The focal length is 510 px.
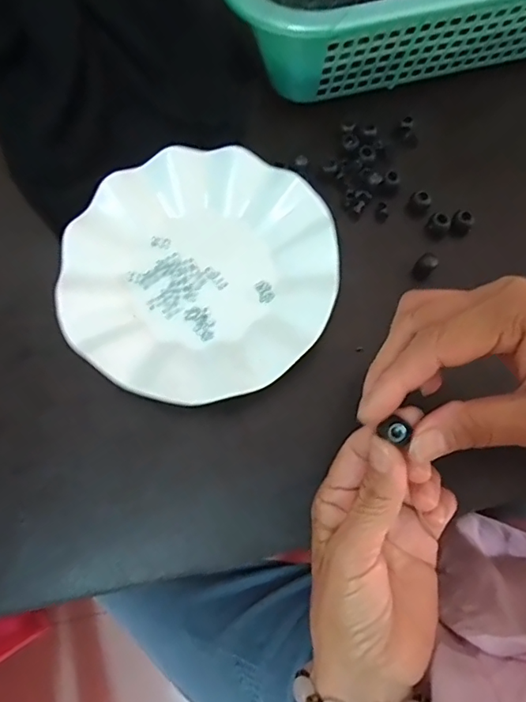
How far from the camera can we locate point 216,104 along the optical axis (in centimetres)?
38.9

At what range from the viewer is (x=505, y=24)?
361 millimetres

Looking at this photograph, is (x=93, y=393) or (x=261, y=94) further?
(x=261, y=94)

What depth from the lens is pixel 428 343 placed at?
0.735ft

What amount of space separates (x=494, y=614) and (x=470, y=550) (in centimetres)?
8.0

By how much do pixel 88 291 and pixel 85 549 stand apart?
6.62 inches

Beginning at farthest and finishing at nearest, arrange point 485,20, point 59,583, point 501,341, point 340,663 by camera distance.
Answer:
1. point 485,20
2. point 59,583
3. point 340,663
4. point 501,341

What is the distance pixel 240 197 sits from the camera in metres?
0.374

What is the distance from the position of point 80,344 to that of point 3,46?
0.668 feet

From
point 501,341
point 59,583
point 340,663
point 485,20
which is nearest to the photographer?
point 501,341

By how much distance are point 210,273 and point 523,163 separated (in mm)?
265

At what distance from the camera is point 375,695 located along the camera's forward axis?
23.8 centimetres

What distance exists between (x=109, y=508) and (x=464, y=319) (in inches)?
9.57

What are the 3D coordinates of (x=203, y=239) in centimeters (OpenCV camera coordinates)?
(-4.4, -8.1, 37.4)

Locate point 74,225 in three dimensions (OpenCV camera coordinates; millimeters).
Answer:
(-133, -88, 358)

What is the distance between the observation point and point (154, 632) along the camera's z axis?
0.523 m

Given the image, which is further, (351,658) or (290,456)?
(290,456)

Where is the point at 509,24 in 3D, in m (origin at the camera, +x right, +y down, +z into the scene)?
(0.175, -0.231, 0.361)

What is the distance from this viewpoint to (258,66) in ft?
1.283

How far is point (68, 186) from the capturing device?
1.202 feet

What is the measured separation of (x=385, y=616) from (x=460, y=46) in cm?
38.0

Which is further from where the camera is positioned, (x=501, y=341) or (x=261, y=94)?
(x=261, y=94)

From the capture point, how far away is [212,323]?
35.5 cm
